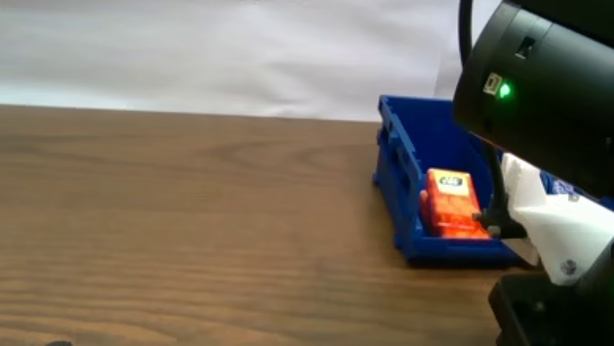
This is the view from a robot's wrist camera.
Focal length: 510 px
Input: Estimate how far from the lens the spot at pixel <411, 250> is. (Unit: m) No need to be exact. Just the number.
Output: 0.38
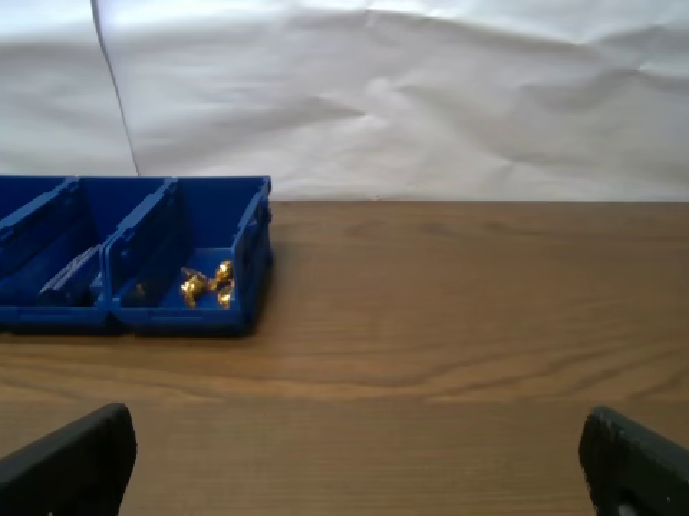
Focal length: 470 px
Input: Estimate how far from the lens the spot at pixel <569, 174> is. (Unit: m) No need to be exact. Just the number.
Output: 0.60
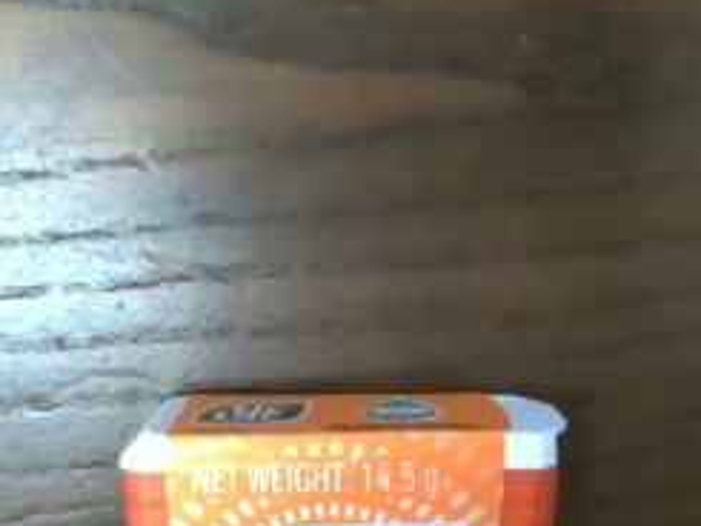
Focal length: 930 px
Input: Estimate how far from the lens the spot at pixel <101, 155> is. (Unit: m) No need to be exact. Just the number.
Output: 0.09
